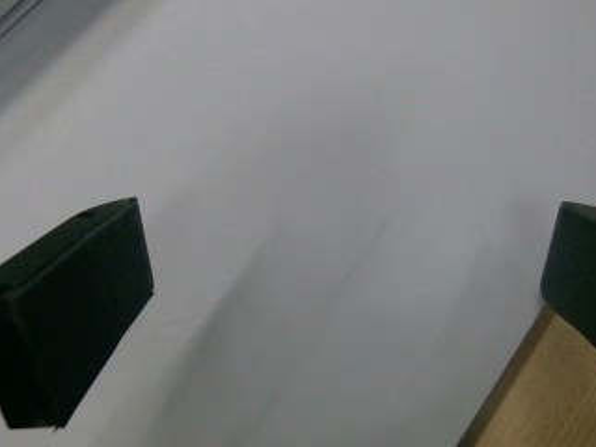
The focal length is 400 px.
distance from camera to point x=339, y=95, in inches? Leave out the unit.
5.4
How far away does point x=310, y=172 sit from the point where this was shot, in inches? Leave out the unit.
5.0
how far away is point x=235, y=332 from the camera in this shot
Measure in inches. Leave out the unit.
4.4
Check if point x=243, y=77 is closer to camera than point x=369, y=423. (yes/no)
No.
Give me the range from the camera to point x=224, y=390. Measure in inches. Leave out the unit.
4.2
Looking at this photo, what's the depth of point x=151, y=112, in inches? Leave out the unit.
6.1
